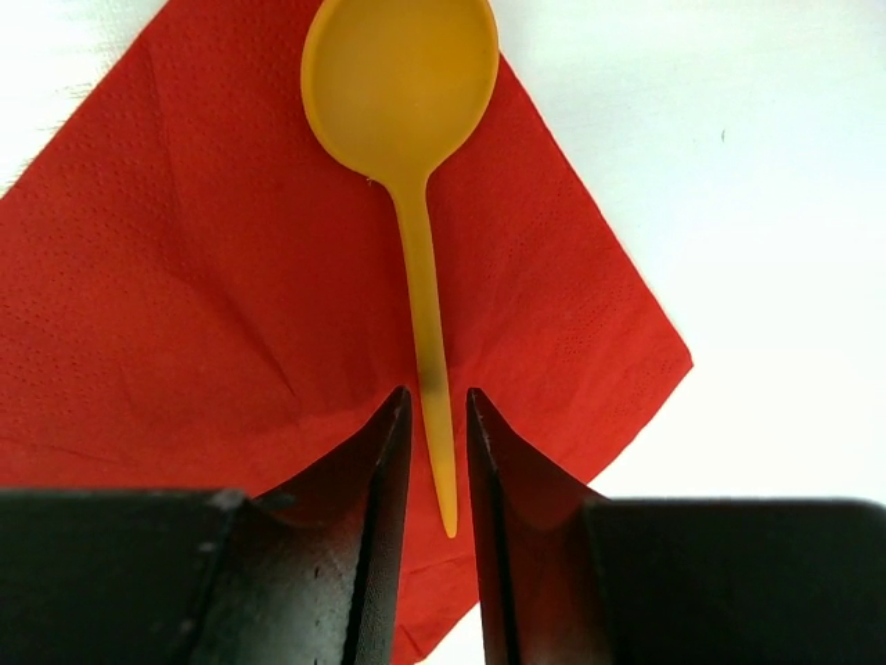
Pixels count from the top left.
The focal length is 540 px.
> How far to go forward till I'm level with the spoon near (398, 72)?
Still 2.9 centimeters.
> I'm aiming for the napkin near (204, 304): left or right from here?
Left, I think.
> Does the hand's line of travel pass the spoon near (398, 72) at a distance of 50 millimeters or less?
No
